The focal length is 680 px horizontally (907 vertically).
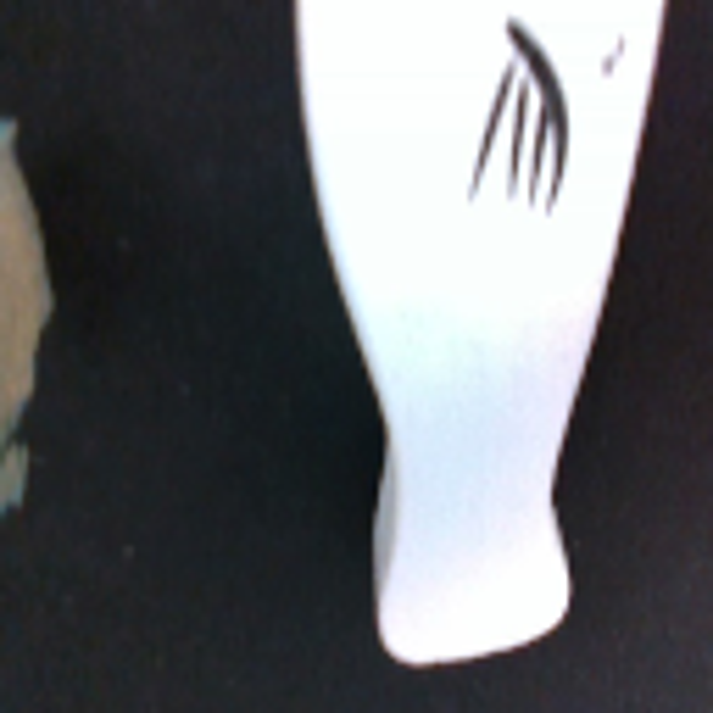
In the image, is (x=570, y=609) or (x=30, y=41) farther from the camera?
(x=570, y=609)

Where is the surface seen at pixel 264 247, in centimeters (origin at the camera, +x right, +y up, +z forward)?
(-1.0, 0.9, 7.2)

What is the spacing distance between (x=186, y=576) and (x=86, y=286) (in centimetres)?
3.4

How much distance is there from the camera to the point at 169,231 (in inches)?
2.82

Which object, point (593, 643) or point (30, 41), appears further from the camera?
point (593, 643)

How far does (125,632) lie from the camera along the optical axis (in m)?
0.097

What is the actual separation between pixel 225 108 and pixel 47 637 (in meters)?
0.065

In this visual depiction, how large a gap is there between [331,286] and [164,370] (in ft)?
0.069

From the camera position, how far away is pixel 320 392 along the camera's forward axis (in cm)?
8.0

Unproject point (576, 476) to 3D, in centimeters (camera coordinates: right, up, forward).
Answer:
(2.8, -1.1, 8.5)

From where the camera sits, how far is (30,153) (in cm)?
6.8

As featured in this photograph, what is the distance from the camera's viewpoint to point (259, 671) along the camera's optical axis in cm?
10.0

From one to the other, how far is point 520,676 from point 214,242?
0.066 metres

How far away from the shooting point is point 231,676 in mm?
101

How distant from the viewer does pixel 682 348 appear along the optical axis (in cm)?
7.7

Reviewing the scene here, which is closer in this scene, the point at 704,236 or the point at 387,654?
the point at 704,236

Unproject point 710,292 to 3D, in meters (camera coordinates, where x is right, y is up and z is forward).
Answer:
(0.039, 0.006, 0.075)

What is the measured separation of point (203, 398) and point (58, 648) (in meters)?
0.041

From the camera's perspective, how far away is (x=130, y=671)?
0.329 feet

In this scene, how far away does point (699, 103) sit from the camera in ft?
0.217
